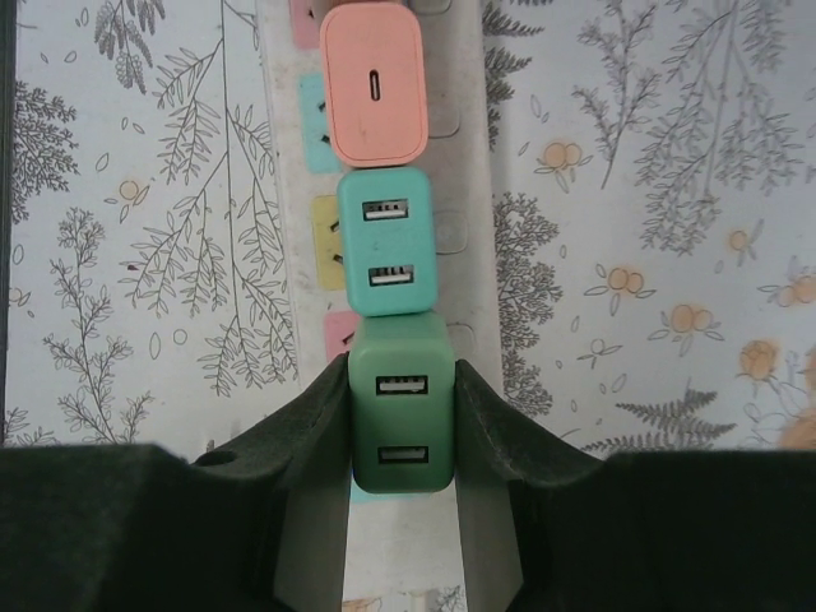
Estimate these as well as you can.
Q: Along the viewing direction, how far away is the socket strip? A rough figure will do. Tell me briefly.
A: About 18 cm from the camera.
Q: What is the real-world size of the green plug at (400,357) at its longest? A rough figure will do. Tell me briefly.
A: Estimated 5 cm.
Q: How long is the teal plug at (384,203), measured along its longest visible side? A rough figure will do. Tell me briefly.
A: Approximately 4 cm.
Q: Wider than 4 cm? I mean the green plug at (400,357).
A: no
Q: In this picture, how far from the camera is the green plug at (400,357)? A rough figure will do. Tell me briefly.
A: Roughly 12 cm.
